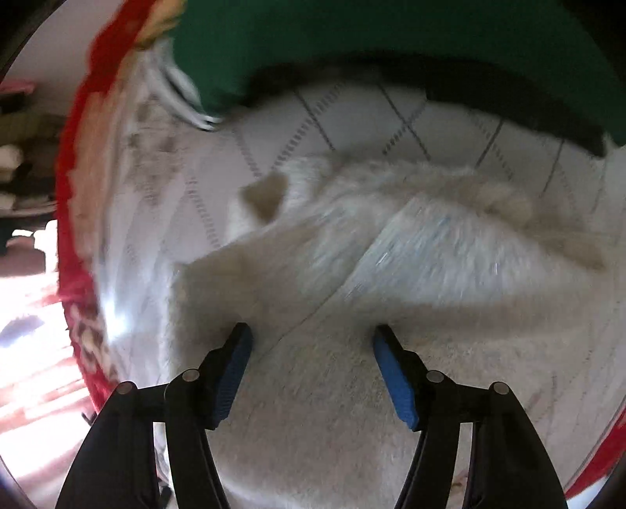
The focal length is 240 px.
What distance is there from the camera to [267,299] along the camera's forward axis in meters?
0.121

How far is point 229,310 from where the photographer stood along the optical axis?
0.121 meters

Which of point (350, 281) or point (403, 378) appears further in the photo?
point (350, 281)

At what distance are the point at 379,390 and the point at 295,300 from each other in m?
0.064

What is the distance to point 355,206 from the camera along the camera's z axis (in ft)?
0.353

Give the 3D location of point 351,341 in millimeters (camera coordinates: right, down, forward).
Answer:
(21, 35, 115)

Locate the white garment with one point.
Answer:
[266, 196]

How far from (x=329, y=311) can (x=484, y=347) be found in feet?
0.292

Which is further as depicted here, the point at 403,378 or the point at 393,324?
the point at 393,324

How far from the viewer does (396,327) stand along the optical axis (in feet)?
0.368

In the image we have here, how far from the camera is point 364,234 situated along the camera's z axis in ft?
0.353

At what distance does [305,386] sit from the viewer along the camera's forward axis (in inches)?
4.55

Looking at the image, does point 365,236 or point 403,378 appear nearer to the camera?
point 403,378

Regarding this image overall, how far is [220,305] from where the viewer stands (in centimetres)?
12.1

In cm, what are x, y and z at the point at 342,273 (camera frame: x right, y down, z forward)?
(1.6, 0.2, 11.2)

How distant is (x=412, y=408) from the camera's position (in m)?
0.065

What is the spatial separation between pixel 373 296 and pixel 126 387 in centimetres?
11.5

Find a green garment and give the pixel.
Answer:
(391,43)

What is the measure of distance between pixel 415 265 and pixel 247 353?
0.292 ft
